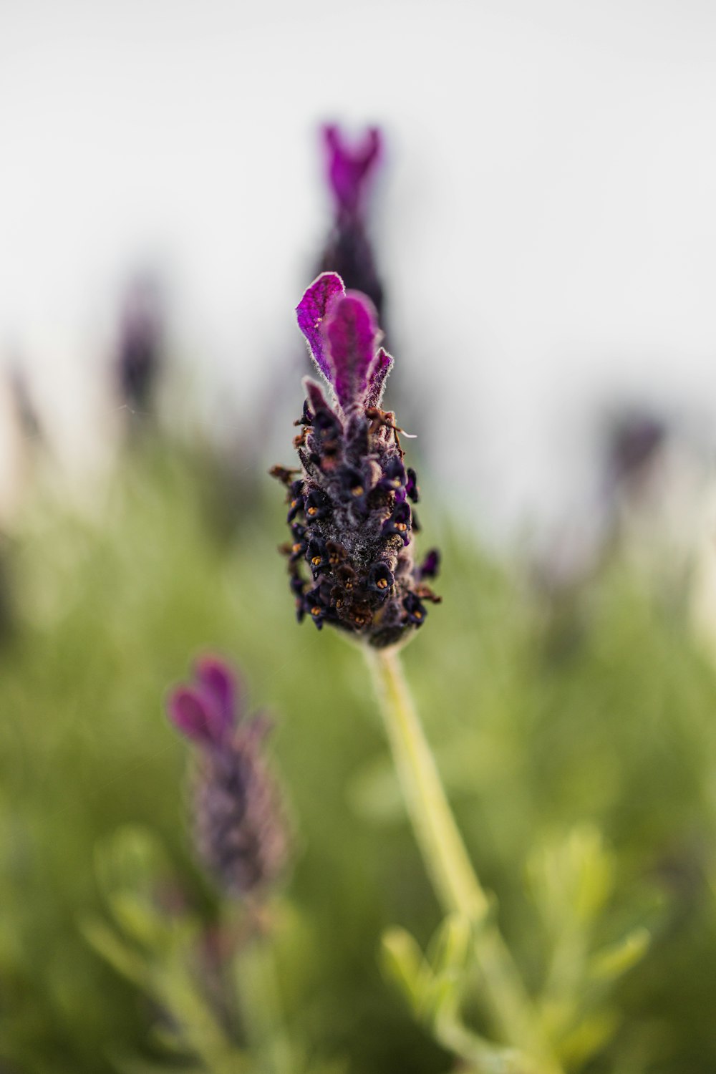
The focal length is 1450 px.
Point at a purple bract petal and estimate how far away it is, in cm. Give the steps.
Location: (351, 346)
Opposite edges: (347, 409), (352, 292)
Apparent size = √((352 − 347)² + (409 − 292)²) = 117 px
Physical size ≈ 1.1 cm
Distance = focal length × physical size / apparent size = 1450 × 1.1 / 117 = 13.6 cm
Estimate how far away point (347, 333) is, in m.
0.13
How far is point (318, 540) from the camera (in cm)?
14.4
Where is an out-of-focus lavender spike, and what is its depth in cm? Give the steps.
Location: (230, 783)
Opposite edges: (204, 656), (255, 895)
Apparent size = √((255 − 204)² + (895 − 656)²) = 244 px
Physical size ≈ 3.2 cm
Distance = focal length × physical size / apparent size = 1450 × 3.2 / 244 = 19.0 cm
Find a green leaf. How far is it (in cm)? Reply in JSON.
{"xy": [404, 964], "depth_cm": 16.8}
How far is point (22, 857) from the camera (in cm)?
25.3
